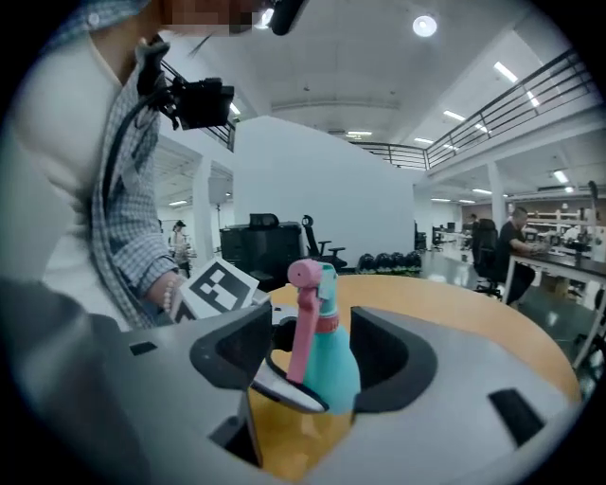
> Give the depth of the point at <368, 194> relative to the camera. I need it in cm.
about 246 centimetres
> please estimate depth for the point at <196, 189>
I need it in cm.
about 206 centimetres
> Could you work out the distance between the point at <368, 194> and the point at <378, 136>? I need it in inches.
about 126 inches
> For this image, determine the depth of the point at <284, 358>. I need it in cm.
about 25 centimetres
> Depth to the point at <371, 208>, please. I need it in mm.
about 2489 millimetres
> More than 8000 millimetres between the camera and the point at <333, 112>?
no
